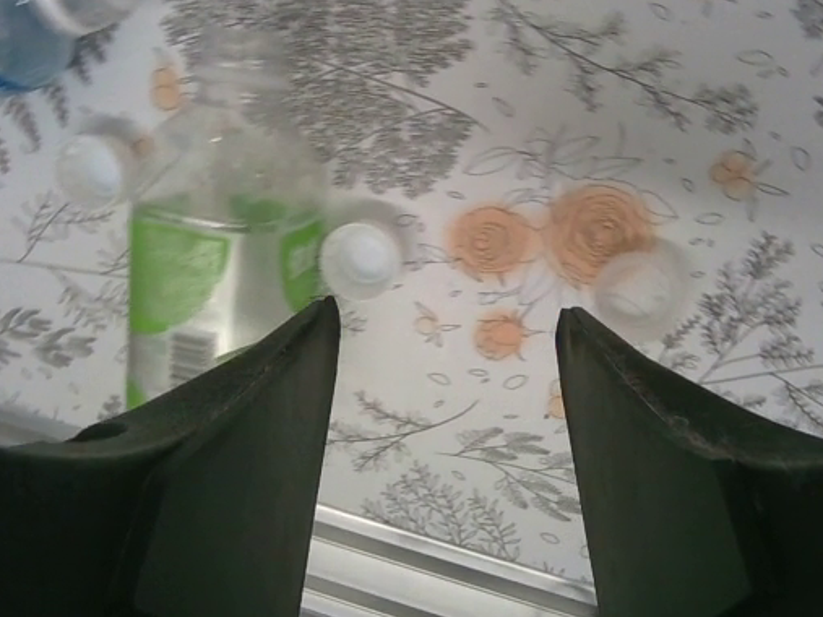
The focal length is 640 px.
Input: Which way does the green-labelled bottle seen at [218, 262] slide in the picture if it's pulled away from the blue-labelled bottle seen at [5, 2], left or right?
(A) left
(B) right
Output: B
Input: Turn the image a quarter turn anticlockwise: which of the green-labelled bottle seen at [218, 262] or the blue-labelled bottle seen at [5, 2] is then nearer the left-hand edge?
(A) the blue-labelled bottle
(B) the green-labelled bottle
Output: A
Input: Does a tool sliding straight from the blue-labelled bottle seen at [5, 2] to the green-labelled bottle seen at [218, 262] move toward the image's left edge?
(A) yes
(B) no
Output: B
